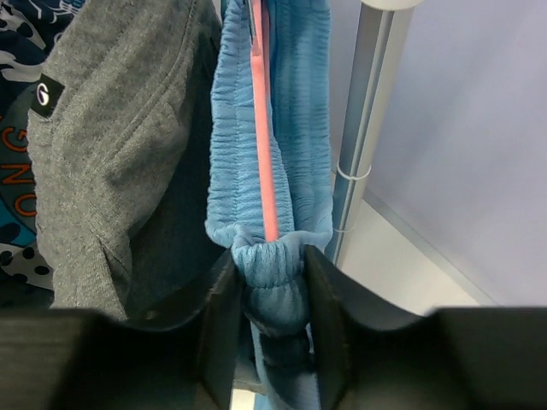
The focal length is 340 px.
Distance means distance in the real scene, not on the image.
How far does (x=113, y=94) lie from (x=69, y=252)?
7.6 cm

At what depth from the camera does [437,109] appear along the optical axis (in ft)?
1.240

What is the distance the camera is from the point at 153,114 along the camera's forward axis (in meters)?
0.165

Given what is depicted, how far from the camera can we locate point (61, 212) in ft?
0.515

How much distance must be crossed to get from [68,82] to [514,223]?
1.462 feet

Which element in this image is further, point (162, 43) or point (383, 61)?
point (162, 43)

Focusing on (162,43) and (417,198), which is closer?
(162,43)

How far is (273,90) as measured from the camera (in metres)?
0.161

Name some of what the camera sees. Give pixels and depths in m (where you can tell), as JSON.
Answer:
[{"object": "pink hanger", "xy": [263, 145]}, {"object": "blue shorts", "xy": [237, 162], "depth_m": 0.143}]

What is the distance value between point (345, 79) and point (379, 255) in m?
0.274

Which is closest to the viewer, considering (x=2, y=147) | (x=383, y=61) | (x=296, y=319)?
(x=296, y=319)

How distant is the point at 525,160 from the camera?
0.328 metres

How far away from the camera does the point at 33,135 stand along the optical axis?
154 mm

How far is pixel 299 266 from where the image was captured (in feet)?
0.414

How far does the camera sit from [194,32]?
18.4 centimetres

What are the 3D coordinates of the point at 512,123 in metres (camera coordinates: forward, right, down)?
(0.316, 0.225, -0.081)

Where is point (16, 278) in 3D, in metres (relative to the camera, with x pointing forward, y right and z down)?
(0.255, -0.200, 0.054)

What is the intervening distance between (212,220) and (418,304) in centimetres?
45.0
